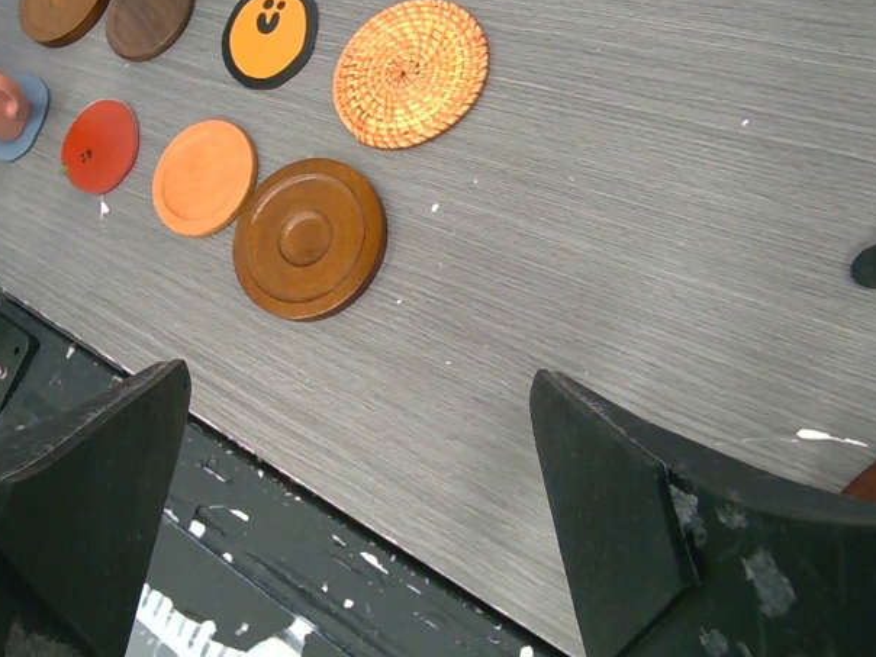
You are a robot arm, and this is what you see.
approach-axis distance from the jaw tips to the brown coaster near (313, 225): 22.4 cm
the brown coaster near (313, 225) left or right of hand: left
